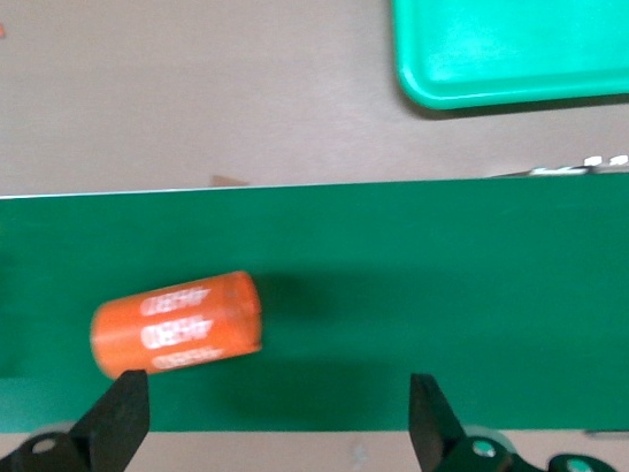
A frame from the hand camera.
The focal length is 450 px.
[INFO] the surface at x=532, y=77 observed depth: 30.8 cm
[INFO] sensor-to-surface at x=288, y=368 distance: 26.8 cm
[INFO] Distance (the surface at x=66, y=324, the surface at x=228, y=6): 24.4 cm
[INFO] camera range to the surface at x=66, y=324: 27.3 cm
[INFO] more distant: the surface at x=228, y=6 or the surface at x=491, y=235: the surface at x=228, y=6
[INFO] the surface at x=56, y=241/the surface at x=114, y=119 closer to camera: the surface at x=56, y=241
[INFO] spatial distance the surface at x=491, y=235 to the surface at x=288, y=368: 14.3 cm
